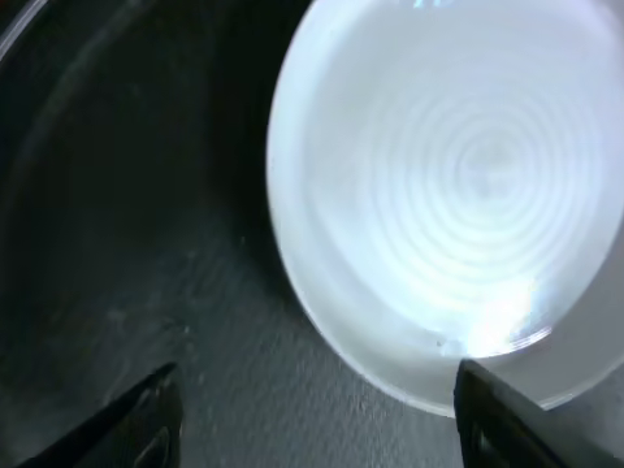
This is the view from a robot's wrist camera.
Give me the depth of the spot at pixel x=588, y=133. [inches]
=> 7.5 in
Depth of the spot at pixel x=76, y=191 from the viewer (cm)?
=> 14.9 cm
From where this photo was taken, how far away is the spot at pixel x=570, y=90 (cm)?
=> 18.5 cm
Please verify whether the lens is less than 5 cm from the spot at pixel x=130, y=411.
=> No
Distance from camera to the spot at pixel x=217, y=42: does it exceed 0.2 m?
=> No
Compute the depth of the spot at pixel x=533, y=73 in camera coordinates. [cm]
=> 18.1 cm
